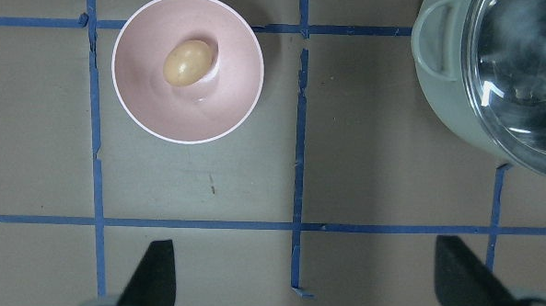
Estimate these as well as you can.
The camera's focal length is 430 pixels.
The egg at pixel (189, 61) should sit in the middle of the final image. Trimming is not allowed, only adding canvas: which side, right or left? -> left
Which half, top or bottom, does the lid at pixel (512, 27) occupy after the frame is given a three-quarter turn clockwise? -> top
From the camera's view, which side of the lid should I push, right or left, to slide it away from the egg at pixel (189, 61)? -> left
